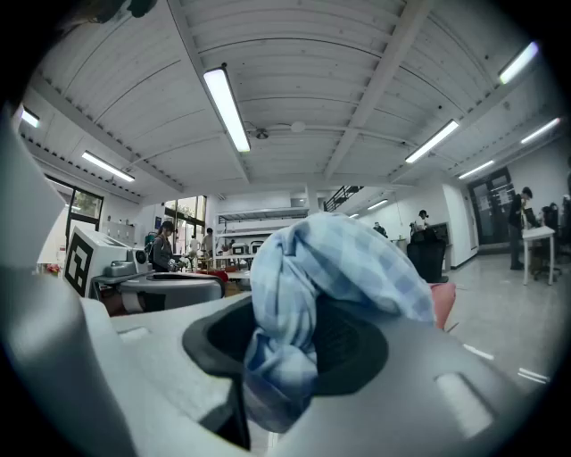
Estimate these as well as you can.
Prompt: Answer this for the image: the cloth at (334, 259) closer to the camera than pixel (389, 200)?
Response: Yes

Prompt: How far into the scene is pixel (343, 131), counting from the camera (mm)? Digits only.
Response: 1913

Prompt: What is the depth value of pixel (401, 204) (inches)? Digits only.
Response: 153.7

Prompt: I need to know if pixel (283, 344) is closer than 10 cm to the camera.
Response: Yes

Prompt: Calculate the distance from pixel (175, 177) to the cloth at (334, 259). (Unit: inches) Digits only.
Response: 159.0

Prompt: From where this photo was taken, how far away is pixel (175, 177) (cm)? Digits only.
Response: 267.7

